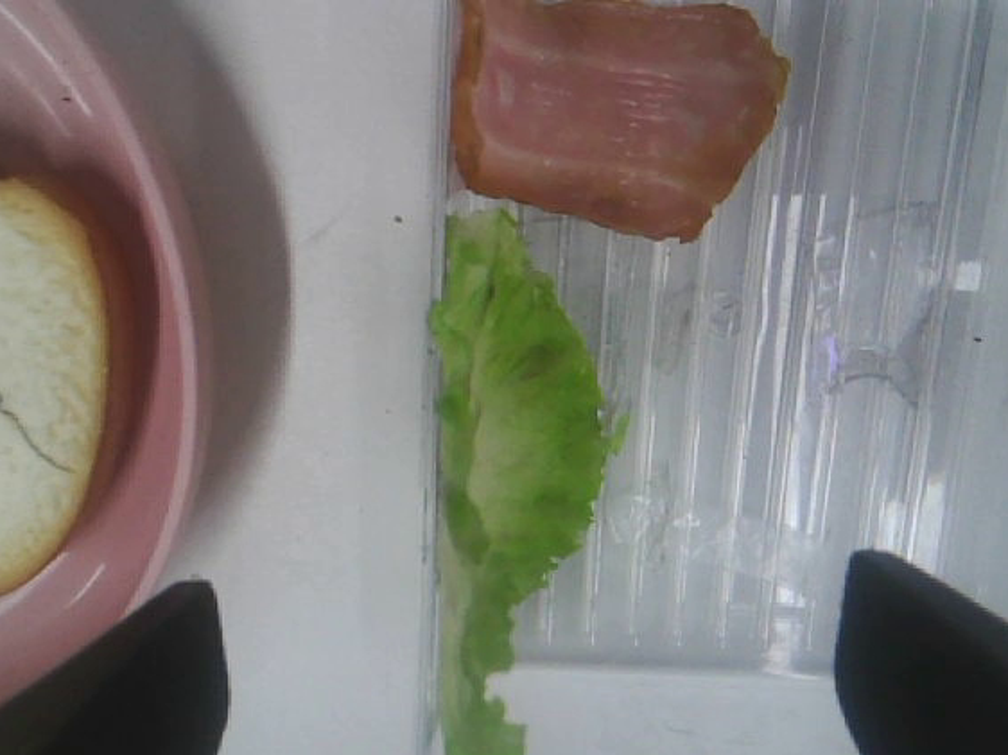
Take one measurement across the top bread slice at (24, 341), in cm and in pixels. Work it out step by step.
Actual span ≈ 8.5 cm
Endpoints: (24, 182), (24, 580)
Span in pixels = 580 - 182 = 398 px
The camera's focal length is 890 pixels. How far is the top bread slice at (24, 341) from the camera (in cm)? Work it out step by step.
Depth = focal length × actual span / span in pixels = 890 × 8.5 / 398 = 19.0 cm
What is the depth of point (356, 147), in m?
0.201
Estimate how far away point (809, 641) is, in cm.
22.8
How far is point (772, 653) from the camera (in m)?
0.229
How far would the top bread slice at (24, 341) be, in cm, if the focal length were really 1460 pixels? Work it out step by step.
Depth = focal length × actual span / span in pixels = 1460 × 8.5 / 398 = 31.2 cm
